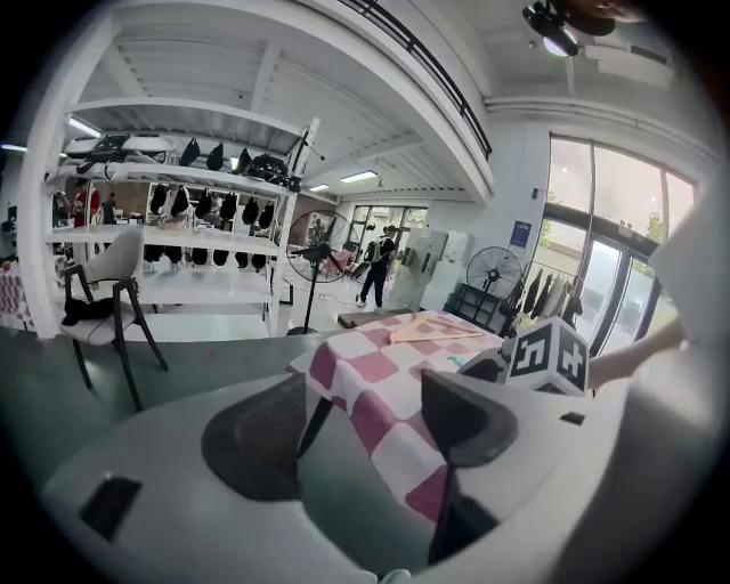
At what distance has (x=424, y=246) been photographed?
132.24 inches

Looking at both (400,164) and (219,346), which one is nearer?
(219,346)

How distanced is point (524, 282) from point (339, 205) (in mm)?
5788

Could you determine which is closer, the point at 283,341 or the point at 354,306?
the point at 283,341

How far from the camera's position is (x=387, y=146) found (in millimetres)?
2154

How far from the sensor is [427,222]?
3772mm

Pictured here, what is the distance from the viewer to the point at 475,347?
452 millimetres

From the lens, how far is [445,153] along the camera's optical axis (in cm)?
172.3

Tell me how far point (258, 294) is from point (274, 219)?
2.463 feet

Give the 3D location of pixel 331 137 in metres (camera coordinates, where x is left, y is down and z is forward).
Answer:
(0.571, -2.565, 2.281)

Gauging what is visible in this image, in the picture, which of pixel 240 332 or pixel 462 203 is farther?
pixel 462 203

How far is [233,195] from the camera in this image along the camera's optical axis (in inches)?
45.49

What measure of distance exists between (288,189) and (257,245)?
41.9 cm

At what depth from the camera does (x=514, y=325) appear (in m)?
2.227

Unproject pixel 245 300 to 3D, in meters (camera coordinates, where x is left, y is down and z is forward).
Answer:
(0.867, 0.070, 1.101)

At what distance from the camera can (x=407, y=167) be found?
2864mm

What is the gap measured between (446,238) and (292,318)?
3.038 meters

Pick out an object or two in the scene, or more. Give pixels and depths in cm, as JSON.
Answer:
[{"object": "blue wall sign", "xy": [519, 232], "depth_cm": 235.1}]
